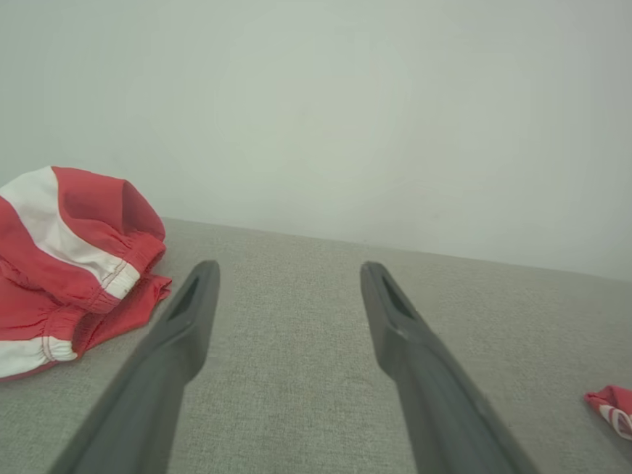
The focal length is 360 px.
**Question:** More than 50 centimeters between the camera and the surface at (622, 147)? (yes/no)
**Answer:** Yes

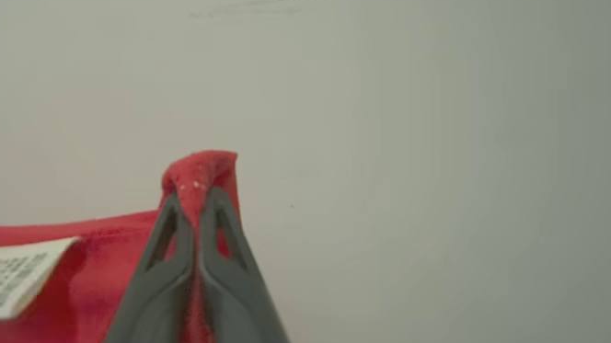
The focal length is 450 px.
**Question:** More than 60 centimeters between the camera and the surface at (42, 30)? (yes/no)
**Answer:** No

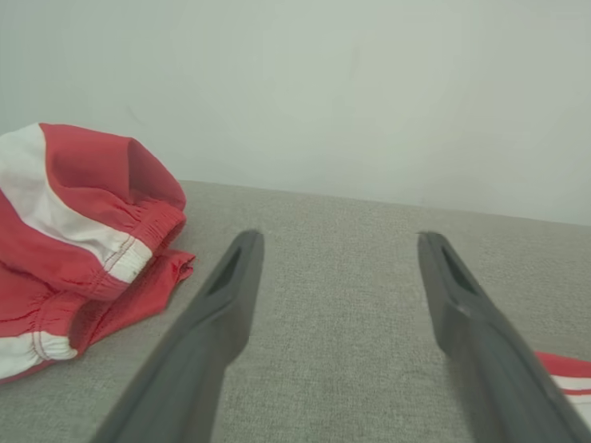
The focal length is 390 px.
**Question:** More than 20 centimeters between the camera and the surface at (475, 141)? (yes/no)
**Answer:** Yes

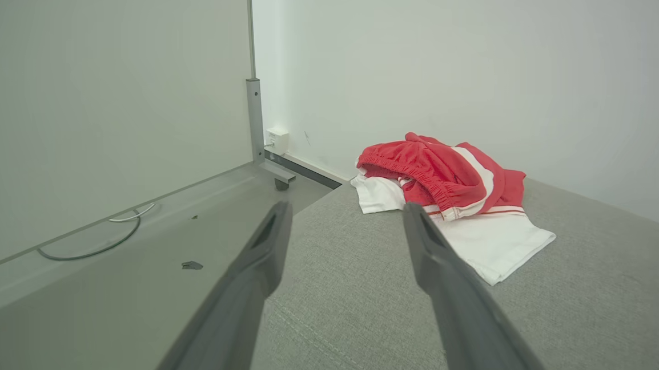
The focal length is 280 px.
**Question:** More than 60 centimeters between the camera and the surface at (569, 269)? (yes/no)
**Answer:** No

